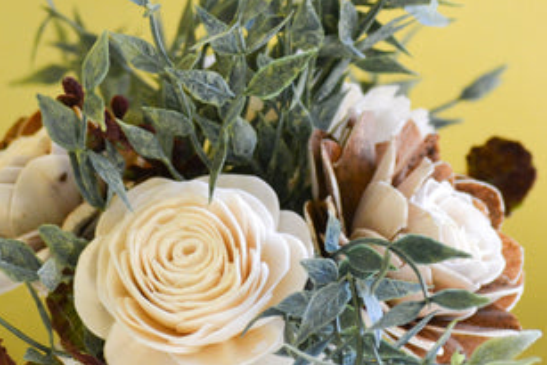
depth of the sola wood flower @ (421, 207)
(in inches) -> 18.7 inches
So how much further back is point (123, 82) than the cream rose @ (191, 285), then? (in inches) -> 4.7 inches
please estimate depth for the rust-colored leaf @ (81, 355)
(in inches) -> 18.6 inches
What's the camera's distance to point (166, 340)? (in inches) -> 17.8 inches
